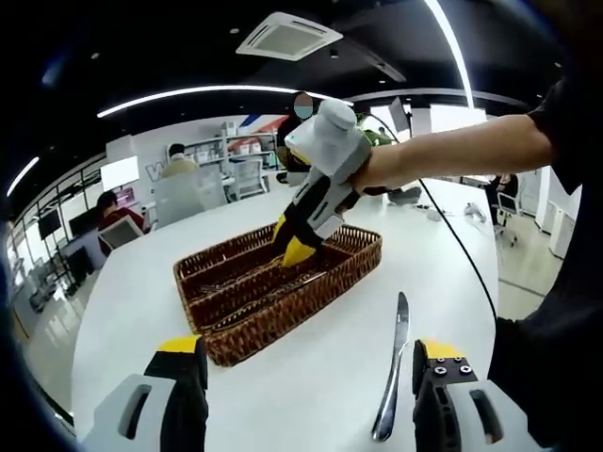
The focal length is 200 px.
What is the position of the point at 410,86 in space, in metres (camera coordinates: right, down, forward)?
(2.272, -3.653, 3.071)

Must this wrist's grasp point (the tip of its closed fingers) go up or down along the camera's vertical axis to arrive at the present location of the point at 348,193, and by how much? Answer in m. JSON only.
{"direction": "up", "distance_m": 0.105}

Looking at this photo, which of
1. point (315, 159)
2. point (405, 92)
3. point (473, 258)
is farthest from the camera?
point (405, 92)

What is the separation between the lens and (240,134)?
3.907 metres

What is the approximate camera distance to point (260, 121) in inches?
160.76

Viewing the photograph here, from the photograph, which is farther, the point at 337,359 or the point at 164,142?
the point at 164,142

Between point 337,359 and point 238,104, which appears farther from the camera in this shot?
point 238,104

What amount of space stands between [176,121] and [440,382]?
4.862m

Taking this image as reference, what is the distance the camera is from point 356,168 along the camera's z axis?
0.195 meters

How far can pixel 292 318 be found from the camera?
0.242 metres

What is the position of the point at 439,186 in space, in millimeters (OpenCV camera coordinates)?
(916, -410, 1173)

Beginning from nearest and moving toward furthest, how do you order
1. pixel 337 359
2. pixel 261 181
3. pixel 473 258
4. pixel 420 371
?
pixel 420 371 < pixel 337 359 < pixel 473 258 < pixel 261 181

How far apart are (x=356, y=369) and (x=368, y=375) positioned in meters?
0.016

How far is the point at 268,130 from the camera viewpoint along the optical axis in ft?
14.016

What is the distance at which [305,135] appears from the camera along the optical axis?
0.171m

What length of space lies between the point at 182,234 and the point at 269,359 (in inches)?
25.68

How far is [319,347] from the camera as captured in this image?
0.725ft

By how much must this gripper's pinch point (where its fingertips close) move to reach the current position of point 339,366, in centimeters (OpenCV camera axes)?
(3.4, 8.8, 6.8)

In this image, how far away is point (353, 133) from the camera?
16.7cm

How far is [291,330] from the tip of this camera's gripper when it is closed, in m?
0.141

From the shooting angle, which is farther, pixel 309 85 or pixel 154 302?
pixel 309 85

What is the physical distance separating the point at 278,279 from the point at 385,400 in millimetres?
240

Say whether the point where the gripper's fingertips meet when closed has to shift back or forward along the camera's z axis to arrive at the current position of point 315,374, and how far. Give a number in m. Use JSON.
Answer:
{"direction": "forward", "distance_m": 0.062}

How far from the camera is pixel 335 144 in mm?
173

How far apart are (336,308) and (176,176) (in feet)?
3.838

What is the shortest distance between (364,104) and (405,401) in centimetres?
587.4

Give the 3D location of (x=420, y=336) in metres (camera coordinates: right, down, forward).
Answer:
(0.141, 0.120, 0.209)
